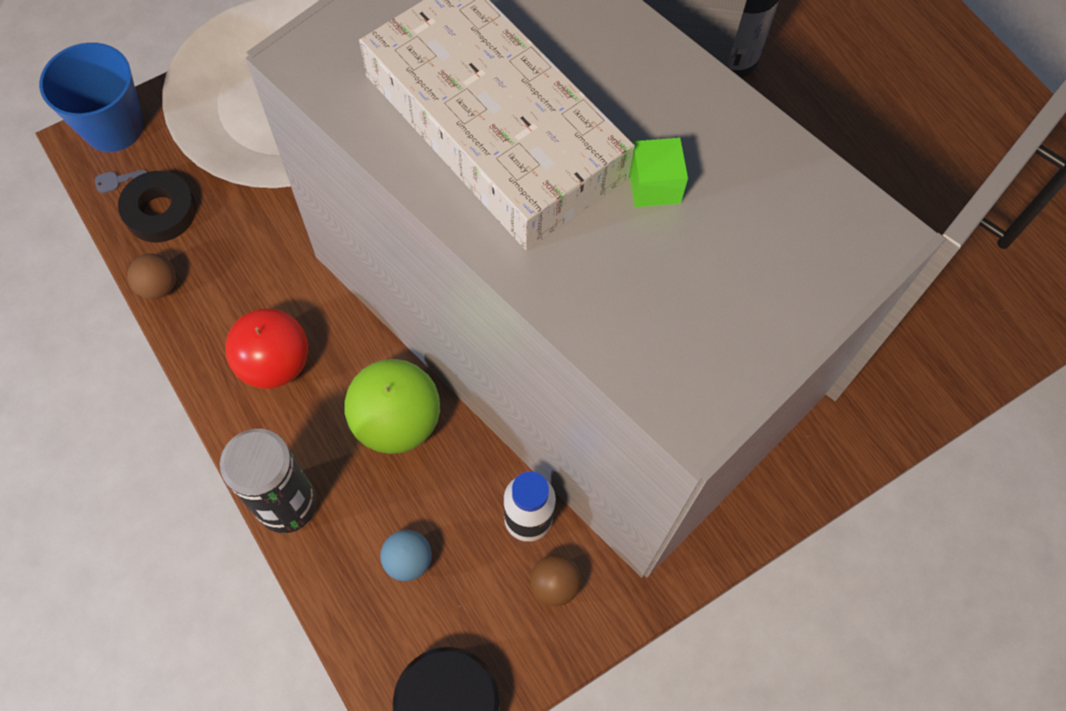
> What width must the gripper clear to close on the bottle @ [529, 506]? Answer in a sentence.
The width of the bottle @ [529, 506] is 0.041 meters.
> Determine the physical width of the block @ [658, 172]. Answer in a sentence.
Width-wise, the block @ [658, 172] comes in at 0.037 meters.
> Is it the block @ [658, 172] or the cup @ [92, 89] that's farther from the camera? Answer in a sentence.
As for the block @ [658, 172] and the cup @ [92, 89], the farther away is the cup.
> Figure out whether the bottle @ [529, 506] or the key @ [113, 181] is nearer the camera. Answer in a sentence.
Of the key @ [113, 181] and the bottle @ [529, 506], nearest the camera position is the bottle.
